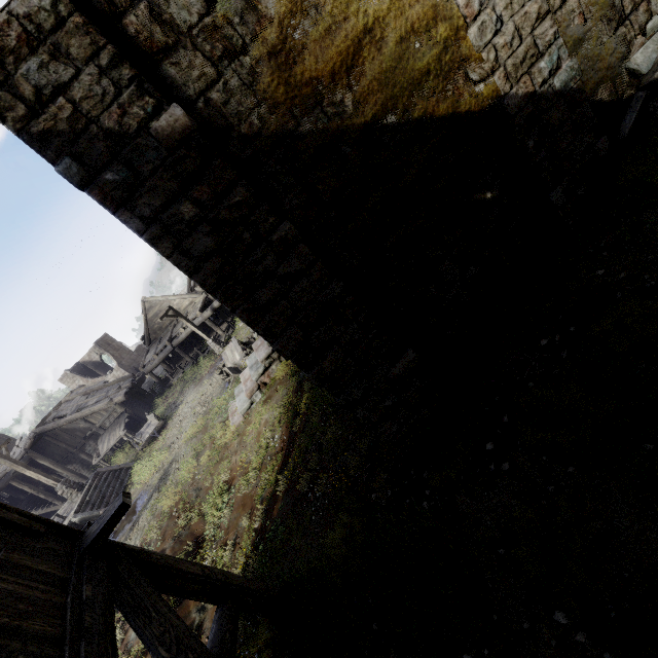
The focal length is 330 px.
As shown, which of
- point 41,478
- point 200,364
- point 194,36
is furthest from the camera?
point 200,364

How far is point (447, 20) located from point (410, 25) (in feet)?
1.57

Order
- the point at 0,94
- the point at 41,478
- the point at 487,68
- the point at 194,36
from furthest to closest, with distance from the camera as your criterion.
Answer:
1. the point at 41,478
2. the point at 487,68
3. the point at 194,36
4. the point at 0,94

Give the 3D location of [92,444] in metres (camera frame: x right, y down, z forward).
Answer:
(-19.04, 9.29, 26.44)

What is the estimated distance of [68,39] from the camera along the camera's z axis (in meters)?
3.13

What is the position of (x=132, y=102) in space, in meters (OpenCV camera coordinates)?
(-2.03, -2.33, 3.38)

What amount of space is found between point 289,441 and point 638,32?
11.6 metres

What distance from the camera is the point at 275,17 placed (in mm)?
3795

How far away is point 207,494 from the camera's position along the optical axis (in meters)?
12.4

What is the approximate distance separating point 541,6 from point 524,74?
32.6 inches

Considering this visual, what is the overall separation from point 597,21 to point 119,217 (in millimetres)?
7586

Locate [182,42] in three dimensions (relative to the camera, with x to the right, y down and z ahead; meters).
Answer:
(-1.61, -3.15, 3.62)

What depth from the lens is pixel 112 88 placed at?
3.31 meters

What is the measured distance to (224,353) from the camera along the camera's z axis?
19797mm

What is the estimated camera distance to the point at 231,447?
13289mm

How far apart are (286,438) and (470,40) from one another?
9958mm

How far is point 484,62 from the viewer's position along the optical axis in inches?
174

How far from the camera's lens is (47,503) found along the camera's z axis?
24.9m

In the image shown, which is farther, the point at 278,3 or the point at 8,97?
the point at 278,3

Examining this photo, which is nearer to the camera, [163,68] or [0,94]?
[0,94]

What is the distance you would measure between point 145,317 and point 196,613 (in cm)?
2543

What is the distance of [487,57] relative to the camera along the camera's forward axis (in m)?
4.39

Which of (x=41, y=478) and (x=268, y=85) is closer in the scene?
(x=268, y=85)
